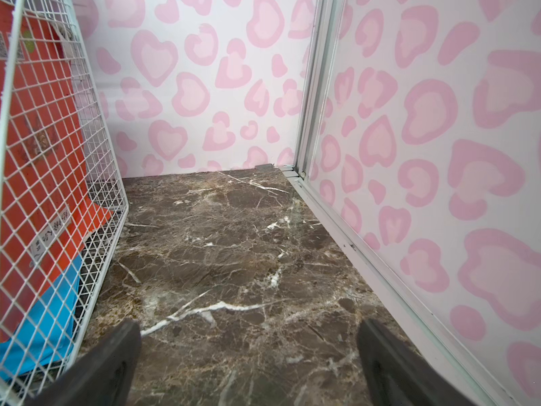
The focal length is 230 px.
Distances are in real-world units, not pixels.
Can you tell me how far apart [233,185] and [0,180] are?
319mm

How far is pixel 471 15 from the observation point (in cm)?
25.5

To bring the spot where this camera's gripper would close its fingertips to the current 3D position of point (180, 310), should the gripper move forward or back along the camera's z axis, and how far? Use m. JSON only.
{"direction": "forward", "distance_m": 0.121}

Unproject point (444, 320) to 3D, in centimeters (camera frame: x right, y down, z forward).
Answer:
(21.3, 13.6, 30.6)

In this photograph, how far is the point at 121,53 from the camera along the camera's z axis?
0.344 meters

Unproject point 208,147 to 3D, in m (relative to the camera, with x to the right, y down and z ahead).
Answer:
(-0.132, -0.110, 0.465)

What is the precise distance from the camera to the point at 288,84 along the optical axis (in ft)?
1.533

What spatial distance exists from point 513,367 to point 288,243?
0.242m

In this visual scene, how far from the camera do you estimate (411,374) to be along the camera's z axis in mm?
71

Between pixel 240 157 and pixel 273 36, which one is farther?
pixel 240 157

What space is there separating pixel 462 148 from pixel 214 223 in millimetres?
308

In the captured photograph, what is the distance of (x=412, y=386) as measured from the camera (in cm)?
7.1

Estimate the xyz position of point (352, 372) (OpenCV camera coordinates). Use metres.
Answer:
(0.068, 0.132, 0.198)

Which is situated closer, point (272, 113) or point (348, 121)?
point (348, 121)

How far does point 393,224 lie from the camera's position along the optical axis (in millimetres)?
363

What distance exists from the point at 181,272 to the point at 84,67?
0.788ft

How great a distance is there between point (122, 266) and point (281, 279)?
7.32 inches

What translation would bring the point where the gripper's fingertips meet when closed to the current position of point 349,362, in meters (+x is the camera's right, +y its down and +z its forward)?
(0.077, 0.078, 0.110)

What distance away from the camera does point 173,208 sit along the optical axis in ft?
1.138

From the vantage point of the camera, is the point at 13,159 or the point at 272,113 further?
the point at 272,113

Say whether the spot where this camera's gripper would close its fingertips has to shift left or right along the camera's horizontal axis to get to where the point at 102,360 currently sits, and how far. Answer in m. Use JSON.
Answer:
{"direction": "left", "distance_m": 0.043}

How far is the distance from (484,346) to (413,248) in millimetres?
114

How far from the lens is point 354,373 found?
0.198m

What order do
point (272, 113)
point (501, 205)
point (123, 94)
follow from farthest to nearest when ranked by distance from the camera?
point (272, 113), point (123, 94), point (501, 205)

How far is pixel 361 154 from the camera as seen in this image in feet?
1.332

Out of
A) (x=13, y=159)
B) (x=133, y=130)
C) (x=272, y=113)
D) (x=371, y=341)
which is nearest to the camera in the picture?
(x=371, y=341)

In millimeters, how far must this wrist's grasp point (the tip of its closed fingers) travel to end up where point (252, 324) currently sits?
135
